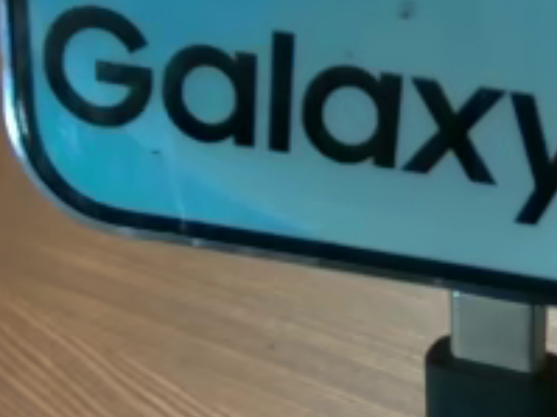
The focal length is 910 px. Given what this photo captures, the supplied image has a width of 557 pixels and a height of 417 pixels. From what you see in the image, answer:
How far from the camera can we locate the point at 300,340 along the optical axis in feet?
1.440

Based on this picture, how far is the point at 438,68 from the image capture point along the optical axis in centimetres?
6.2

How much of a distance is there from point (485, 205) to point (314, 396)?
0.373 m

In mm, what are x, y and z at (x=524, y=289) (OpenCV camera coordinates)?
(18, 6, 64)

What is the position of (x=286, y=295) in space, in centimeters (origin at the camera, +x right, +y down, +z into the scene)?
(0.6, 4.3, 45.3)

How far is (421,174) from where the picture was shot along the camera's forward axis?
6.4 centimetres

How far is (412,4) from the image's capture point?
2.43 inches

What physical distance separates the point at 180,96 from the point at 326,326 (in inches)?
14.47

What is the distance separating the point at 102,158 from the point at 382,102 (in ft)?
0.074

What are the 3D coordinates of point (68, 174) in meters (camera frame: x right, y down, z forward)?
(-0.015, -0.002, 0.075)

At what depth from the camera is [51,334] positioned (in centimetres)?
57.4

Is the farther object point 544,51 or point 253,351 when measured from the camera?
point 253,351

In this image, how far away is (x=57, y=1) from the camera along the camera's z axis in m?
0.072

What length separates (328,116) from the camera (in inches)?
2.59

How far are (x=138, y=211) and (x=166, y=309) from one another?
1.449ft

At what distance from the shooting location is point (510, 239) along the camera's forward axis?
0.207ft

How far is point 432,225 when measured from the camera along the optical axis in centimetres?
6.5

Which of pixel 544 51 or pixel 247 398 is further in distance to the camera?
pixel 247 398
